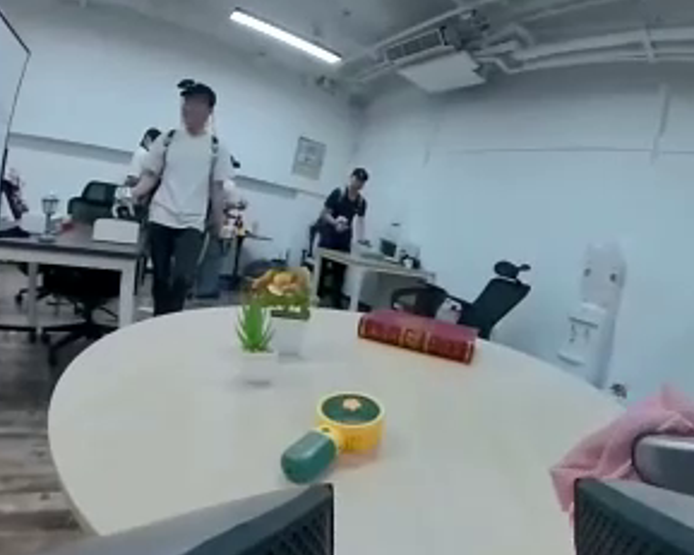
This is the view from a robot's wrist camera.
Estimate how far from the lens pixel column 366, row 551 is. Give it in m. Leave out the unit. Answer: 0.25
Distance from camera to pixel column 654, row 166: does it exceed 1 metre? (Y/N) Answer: Y
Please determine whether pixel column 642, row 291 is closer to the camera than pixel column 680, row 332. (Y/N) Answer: N
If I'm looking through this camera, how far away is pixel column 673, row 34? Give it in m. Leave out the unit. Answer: 1.63
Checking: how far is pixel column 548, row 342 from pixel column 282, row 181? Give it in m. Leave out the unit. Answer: 4.18
